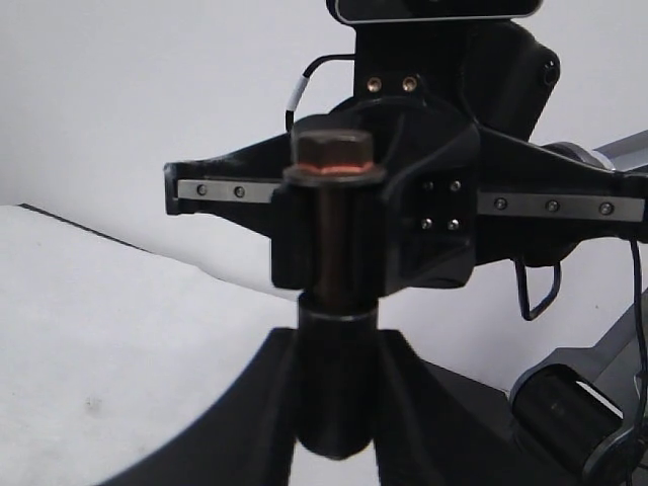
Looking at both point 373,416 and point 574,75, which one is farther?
point 574,75

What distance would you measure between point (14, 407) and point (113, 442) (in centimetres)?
8.4

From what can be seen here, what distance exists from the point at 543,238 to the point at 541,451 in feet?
1.12

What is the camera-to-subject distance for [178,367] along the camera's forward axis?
526mm

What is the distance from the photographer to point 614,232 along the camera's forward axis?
15.7cm

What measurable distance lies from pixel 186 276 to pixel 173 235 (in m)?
0.07

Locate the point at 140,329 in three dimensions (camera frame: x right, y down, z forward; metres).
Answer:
(-0.208, 0.122, 0.566)

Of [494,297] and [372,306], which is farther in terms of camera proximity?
[494,297]

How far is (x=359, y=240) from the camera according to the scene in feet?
0.32

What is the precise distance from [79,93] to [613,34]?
26.24 inches

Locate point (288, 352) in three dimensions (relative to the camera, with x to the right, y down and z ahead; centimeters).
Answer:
(-0.7, 2.6, 10.0)

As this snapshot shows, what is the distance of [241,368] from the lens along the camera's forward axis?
1.845 feet

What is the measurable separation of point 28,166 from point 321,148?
778mm

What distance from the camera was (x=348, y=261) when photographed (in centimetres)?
9.9

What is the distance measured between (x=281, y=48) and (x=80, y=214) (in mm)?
396

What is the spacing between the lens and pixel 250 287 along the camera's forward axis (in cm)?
75.6

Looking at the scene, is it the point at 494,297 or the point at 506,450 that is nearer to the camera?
the point at 506,450

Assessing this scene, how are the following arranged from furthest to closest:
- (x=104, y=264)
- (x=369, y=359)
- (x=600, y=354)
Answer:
(x=104, y=264) → (x=600, y=354) → (x=369, y=359)

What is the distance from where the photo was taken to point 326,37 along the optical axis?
608mm

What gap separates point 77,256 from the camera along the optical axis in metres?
0.67

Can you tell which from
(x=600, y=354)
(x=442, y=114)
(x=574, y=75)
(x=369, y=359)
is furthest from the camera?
(x=574, y=75)

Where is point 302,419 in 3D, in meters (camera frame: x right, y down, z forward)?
(-0.005, 0.042, 0.105)

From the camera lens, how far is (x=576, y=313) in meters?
0.69
